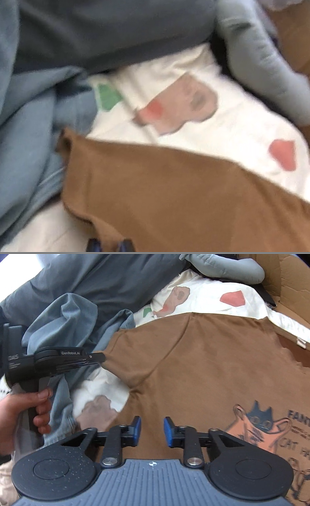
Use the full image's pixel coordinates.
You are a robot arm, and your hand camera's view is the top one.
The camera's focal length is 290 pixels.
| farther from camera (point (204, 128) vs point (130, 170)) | point (204, 128) |
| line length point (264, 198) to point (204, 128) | 117 mm |
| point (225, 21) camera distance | 432 mm |
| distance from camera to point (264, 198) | 326 mm |
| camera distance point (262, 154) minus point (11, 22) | 166 mm |
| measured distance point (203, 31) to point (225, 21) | 40 mm |
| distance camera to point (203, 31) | 449 mm |
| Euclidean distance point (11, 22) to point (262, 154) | 334 mm |
